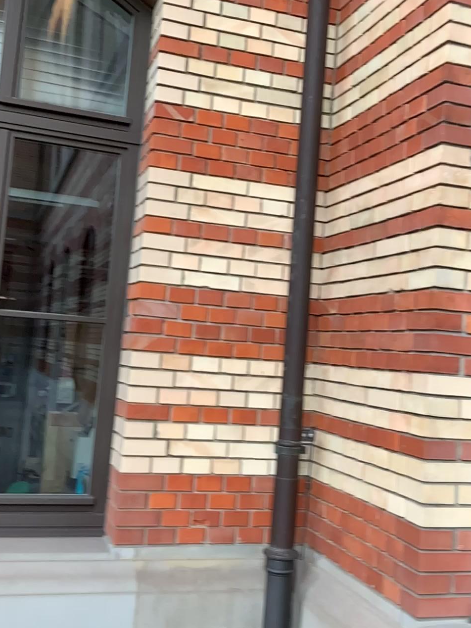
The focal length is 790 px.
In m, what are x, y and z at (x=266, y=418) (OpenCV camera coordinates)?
(0.13, 0.45, 3.43)

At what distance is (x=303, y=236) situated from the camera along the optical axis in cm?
334

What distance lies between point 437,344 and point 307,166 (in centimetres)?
109

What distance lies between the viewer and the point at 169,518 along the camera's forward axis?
332cm

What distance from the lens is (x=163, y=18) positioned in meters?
3.37

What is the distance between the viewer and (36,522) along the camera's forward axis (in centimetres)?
335

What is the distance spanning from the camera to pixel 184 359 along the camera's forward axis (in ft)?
11.0

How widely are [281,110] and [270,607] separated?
211 cm

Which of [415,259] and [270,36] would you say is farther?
[270,36]

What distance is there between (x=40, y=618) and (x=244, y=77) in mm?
2352

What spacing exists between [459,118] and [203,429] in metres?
1.63

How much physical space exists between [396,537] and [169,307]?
51.8 inches

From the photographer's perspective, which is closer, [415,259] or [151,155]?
[415,259]

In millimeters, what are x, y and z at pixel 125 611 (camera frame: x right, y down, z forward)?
(-426, 1154, 3149)

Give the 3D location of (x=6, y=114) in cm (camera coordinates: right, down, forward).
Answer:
(-98, -86, 339)

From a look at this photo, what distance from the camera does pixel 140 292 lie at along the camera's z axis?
333 centimetres

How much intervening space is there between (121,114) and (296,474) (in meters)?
1.78

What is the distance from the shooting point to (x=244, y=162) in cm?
343

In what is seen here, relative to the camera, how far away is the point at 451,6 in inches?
107

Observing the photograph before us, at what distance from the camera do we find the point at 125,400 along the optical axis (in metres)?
3.28
